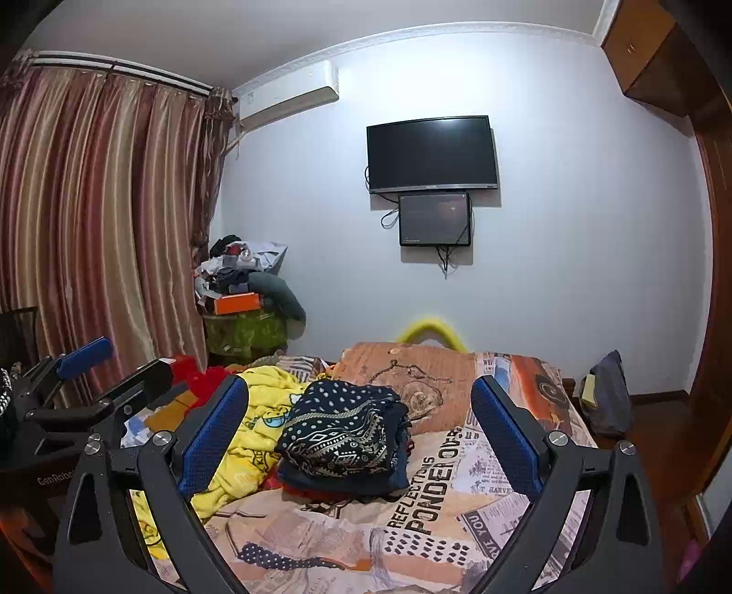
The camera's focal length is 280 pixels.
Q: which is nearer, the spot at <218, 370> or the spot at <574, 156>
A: spot at <218, 370>
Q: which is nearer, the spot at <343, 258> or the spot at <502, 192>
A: spot at <502, 192>
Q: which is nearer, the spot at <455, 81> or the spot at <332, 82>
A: spot at <455, 81>
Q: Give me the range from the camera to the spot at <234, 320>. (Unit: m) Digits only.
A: 1.6
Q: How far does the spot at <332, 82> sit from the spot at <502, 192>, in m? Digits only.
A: 1.3
